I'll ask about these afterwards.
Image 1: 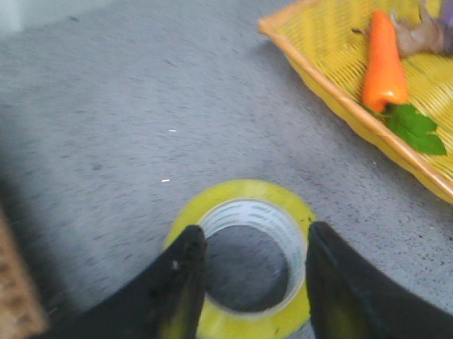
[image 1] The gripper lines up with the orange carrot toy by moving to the right.
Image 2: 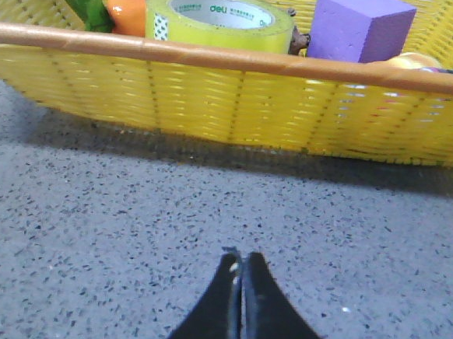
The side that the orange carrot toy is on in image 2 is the left.
